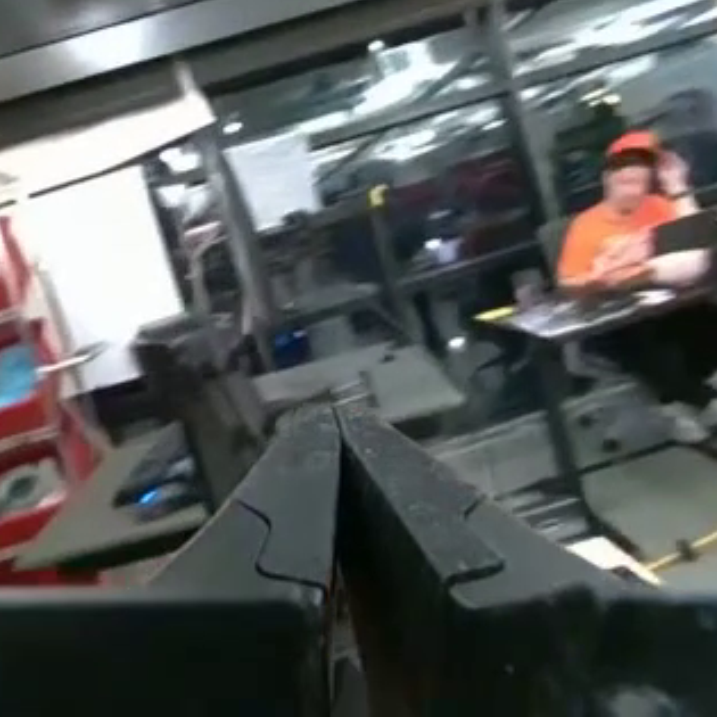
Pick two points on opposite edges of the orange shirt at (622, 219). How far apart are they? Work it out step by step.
True size ≈ 47.0 cm
Edge pixels: (561, 259), (658, 196)
Size in the image = √((658 − 561)² + (259 − 196)²) = 116 px
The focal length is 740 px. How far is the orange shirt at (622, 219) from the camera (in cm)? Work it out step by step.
Distance from the camera = focal length × true size / size in the image = 740 × 47.0 / 116 = 299.8 cm
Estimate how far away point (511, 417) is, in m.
3.749
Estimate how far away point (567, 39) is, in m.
3.750
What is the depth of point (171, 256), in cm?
328.1
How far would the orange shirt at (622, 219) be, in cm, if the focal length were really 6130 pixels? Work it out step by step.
Distance from the camera = focal length × true size / size in the image = 6130 × 47.0 / 116 = 2483.7 cm
